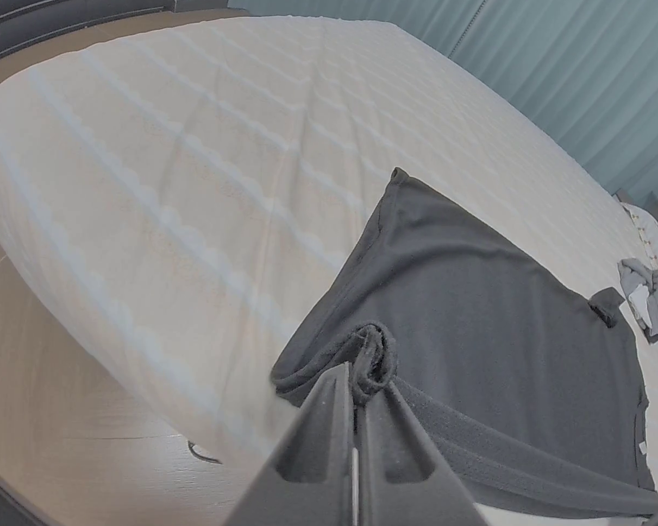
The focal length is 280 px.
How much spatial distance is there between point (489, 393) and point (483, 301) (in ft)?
0.32

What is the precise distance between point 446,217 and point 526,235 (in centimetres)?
19.6

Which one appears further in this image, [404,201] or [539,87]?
[539,87]

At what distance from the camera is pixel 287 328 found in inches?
8.06

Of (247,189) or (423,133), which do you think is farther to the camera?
(423,133)

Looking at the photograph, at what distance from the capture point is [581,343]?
1.018 ft

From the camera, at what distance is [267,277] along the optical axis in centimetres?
21.9

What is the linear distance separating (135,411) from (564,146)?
6.798 ft

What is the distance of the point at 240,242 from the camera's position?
0.737ft

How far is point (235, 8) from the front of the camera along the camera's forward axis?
1608 mm

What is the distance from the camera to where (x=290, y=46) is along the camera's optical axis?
46.3cm

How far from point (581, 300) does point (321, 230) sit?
43.8 centimetres

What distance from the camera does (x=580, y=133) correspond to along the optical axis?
1.10m

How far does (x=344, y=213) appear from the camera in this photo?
0.28m

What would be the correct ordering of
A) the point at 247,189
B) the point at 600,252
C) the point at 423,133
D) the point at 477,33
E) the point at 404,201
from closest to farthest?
1. the point at 247,189
2. the point at 404,201
3. the point at 423,133
4. the point at 600,252
5. the point at 477,33

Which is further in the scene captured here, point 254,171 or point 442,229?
point 442,229

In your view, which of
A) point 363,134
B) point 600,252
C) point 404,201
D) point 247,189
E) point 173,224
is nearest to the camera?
point 173,224

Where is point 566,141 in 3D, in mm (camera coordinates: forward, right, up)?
(1169, 1339, 652)

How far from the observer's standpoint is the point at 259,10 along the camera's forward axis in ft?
5.07

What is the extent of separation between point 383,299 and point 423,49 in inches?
44.82

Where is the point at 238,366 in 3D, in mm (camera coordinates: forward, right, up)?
(182, -60, -69)

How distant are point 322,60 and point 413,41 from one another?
77.6cm

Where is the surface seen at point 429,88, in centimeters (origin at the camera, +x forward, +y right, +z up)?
(59.9, 25.0, 43.6)
